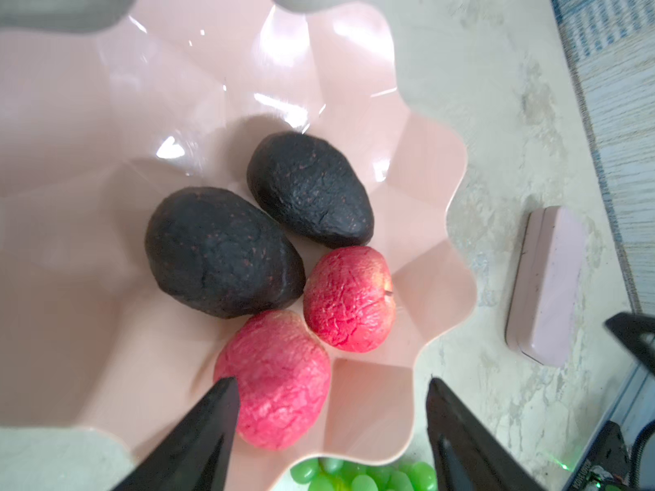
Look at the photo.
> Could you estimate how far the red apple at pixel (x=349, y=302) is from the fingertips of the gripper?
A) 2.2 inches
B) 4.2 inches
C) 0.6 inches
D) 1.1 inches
A
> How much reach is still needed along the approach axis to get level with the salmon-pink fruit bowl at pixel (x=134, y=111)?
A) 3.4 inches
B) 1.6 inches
A
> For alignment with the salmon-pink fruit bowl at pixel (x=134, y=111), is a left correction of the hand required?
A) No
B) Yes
B
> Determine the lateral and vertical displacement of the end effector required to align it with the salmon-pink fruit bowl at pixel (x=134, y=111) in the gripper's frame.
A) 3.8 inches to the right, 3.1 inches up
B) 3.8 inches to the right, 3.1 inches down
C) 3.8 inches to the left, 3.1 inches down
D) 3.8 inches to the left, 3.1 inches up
D
